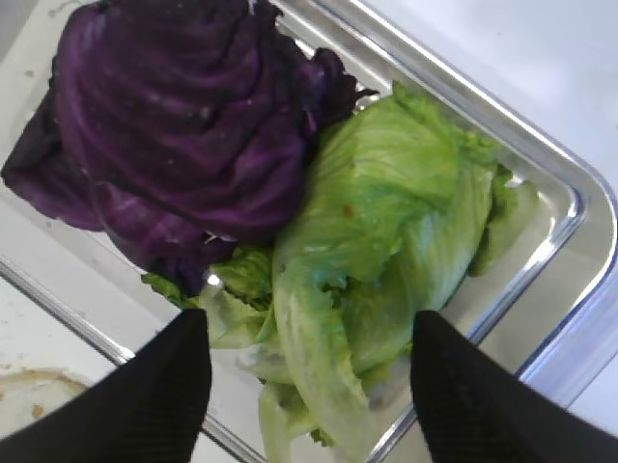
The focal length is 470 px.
Input: How far up or down in the gripper frame must the TCP shift to be aligned with the lettuce at pixel (396, 213) in m? A rough figure will do.
Output: The lettuce at pixel (396, 213) is 0.02m up.
Input: quick check: the lettuce at pixel (396, 213) left or right of the tool tip
Output: The answer is right.
Input: Project the fingertip-to-lettuce at pixel (396, 213) vector onto the approach axis: how long is it in m? A rough figure will do.
Output: The lettuce at pixel (396, 213) is 0.04m ahead.
